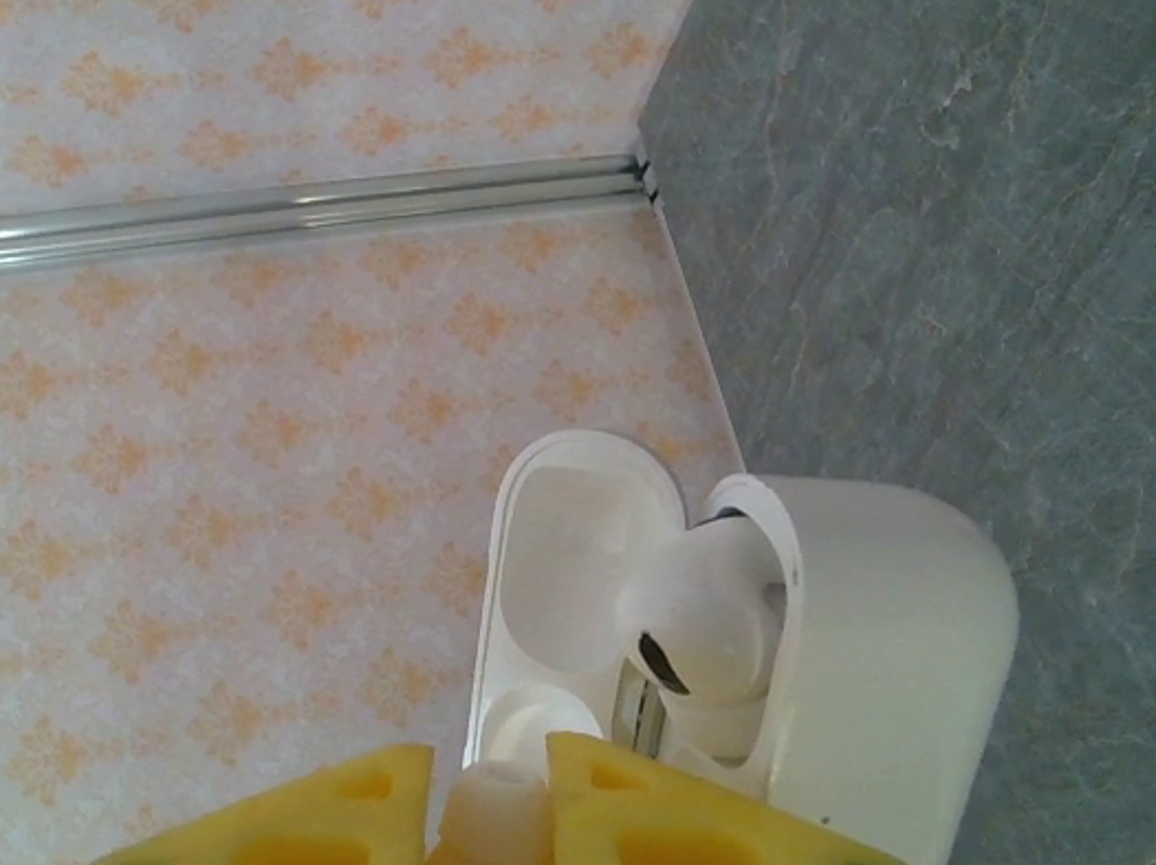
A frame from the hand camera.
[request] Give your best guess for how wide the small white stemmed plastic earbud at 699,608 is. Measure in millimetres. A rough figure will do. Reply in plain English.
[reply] The small white stemmed plastic earbud at 699,608 is approximately 14 mm in width.
